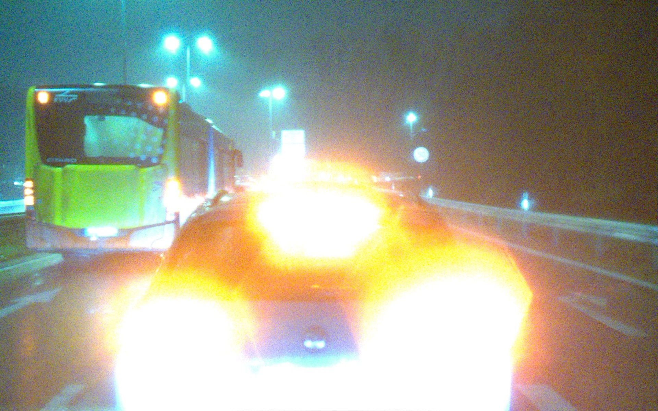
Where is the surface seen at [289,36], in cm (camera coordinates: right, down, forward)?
(-15, -64, 461)

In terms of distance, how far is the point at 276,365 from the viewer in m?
4.68

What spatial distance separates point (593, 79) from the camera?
36145 millimetres

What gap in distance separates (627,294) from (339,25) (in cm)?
1249

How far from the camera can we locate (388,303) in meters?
4.75

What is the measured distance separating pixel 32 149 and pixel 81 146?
0.78 metres

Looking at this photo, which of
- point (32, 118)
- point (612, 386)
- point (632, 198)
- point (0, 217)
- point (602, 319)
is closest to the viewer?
point (612, 386)

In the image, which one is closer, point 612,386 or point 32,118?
point 612,386

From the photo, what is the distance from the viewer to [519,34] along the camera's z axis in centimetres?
4940

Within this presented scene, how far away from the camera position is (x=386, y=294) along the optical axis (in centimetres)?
471

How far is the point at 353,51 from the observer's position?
473 cm

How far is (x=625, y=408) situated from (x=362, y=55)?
14.5 ft

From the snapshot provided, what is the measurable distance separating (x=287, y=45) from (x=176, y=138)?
46.8 feet

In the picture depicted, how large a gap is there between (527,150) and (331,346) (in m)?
54.1

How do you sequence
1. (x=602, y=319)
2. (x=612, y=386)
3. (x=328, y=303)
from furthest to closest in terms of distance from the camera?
(x=602, y=319)
(x=612, y=386)
(x=328, y=303)

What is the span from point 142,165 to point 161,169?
1.02ft

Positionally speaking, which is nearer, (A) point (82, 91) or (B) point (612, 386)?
(B) point (612, 386)

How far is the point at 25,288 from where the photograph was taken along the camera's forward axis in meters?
16.6

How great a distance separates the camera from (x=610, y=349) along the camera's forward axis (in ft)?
35.6

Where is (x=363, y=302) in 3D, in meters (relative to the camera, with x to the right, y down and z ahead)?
(0.15, 0.40, 4.69)

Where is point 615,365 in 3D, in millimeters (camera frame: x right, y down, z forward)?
(2437, 1376, 9905)

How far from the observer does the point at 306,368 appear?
15.4ft

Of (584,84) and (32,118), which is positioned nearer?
(32,118)
